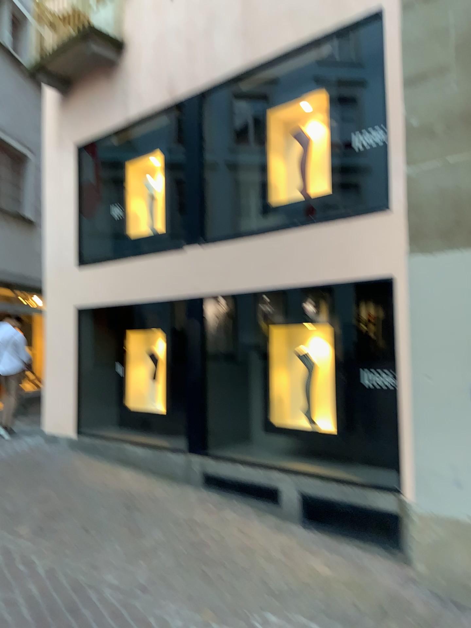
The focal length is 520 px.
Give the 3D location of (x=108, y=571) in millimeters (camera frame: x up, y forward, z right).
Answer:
(-1902, 3748, -910)

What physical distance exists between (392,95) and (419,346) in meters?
1.99

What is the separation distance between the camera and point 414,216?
12.7ft

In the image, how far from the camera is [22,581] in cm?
353

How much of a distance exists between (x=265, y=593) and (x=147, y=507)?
172 cm

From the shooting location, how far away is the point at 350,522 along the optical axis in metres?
4.28

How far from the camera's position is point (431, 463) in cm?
366

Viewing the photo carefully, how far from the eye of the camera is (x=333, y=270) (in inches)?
175

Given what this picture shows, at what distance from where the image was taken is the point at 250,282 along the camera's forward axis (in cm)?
499

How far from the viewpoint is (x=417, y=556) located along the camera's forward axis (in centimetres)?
370

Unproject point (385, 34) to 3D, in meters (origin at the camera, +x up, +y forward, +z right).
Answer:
(2.23, 4.25, 1.23)

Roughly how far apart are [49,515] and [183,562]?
1.46 meters

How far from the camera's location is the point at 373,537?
4.16 meters

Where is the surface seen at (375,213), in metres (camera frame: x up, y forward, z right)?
(0.77, 4.26, 1.15)

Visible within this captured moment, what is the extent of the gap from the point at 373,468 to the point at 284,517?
35.5 inches

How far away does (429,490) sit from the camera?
365 cm

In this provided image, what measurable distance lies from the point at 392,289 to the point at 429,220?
1.85 feet
